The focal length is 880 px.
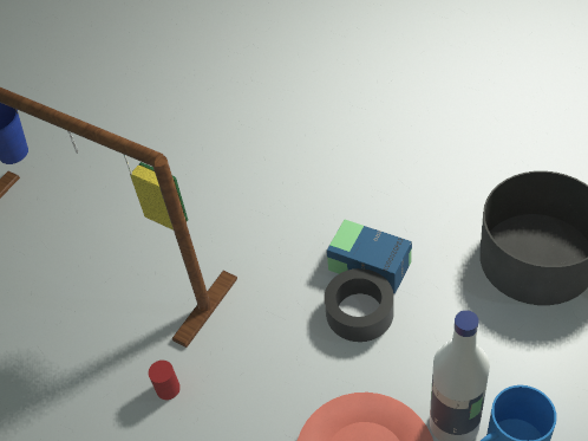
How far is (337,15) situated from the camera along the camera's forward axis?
1.996 metres

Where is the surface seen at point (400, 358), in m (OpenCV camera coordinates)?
(0.174, 0.226, 1.448)

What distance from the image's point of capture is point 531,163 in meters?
1.678

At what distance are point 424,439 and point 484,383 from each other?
0.583 ft

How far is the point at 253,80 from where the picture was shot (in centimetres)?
189.0

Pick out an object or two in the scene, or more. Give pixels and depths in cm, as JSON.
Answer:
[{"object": "bottle", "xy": [458, 384], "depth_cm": 120.1}]

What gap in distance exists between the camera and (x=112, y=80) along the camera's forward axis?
1933mm

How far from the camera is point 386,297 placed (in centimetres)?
146.7

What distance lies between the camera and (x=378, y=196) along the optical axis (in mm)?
1662

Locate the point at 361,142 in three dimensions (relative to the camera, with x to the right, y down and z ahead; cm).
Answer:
(13.4, -15.4, 175.1)

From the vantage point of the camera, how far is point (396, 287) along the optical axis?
1517 millimetres

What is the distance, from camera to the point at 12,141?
1379 mm
